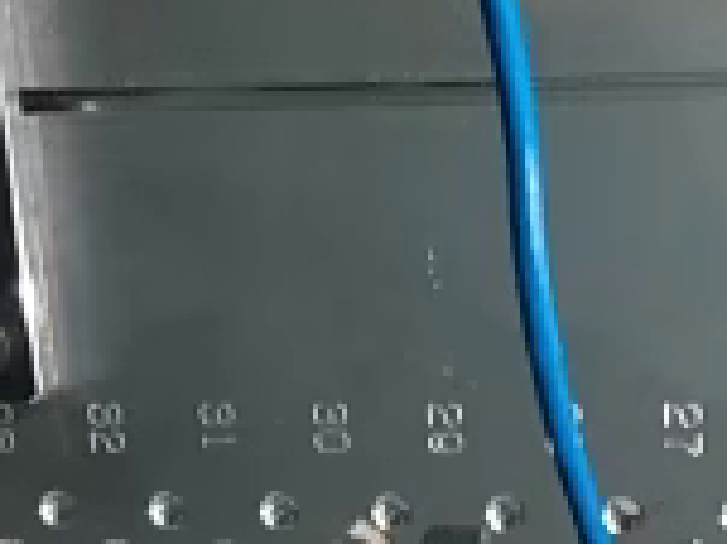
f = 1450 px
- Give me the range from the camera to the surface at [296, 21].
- 9.5 in
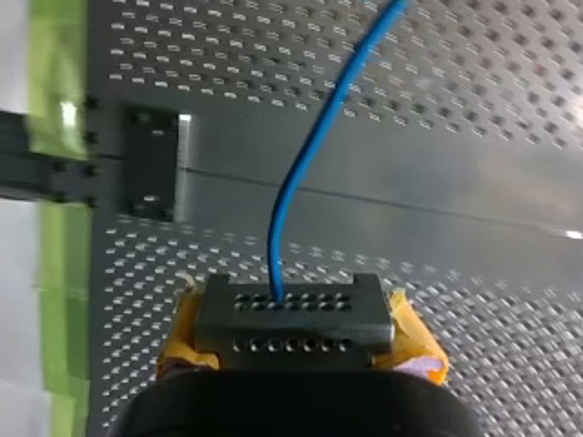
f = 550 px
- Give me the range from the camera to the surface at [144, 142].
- 18.7 in
